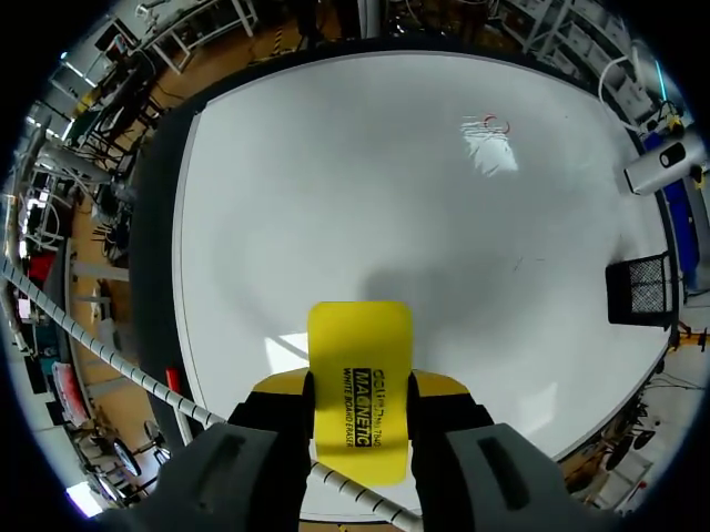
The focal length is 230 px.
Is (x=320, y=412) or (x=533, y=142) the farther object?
(x=533, y=142)

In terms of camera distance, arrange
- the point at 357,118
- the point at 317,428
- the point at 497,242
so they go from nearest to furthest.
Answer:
the point at 317,428 → the point at 497,242 → the point at 357,118

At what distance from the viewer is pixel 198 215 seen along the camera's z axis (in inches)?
8.03

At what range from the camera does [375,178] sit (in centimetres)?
19.3

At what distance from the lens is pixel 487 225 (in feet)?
0.594

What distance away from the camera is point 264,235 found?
19.5cm

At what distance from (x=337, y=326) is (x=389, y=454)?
69 millimetres

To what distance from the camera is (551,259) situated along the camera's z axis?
172mm

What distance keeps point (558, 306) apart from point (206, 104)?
0.524 meters

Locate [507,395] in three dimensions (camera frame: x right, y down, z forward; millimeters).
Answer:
(135, 114, 162)

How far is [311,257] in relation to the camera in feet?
0.620

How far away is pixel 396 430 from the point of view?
8.8 cm

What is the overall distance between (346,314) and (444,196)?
14.5cm

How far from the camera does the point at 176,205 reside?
209 millimetres

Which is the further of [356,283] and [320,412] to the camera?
[356,283]

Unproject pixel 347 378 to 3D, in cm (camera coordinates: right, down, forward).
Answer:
(-0.6, 4.6, 9.2)

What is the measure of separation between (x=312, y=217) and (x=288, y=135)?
10.2 centimetres

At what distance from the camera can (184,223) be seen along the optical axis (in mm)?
205

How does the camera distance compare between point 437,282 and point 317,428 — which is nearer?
point 317,428

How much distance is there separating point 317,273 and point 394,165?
0.116 metres

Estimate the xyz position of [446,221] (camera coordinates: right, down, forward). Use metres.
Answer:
(0.072, -0.042, 0.184)

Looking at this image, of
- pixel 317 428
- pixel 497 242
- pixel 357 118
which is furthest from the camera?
pixel 357 118

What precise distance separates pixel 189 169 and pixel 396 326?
0.301 meters
